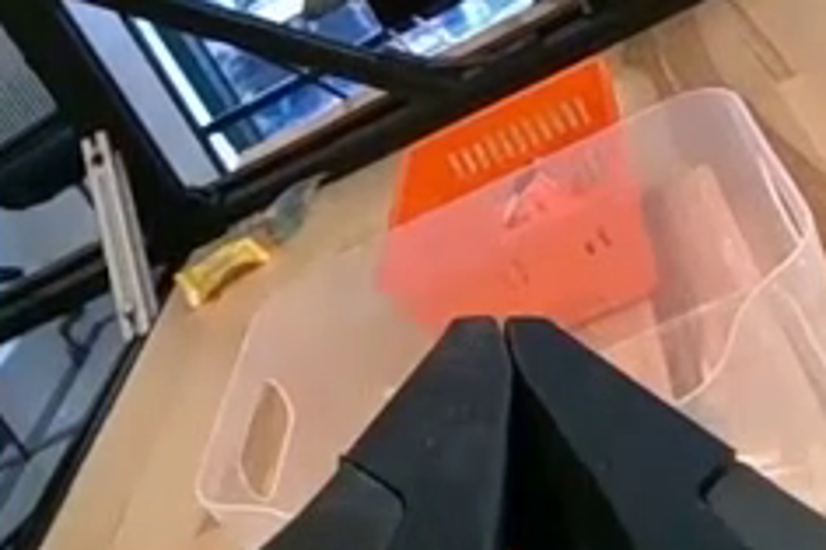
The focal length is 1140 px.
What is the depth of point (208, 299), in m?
0.72
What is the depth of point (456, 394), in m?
0.09
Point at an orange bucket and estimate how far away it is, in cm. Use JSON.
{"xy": [547, 253], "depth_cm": 44.1}
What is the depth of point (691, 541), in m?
0.07
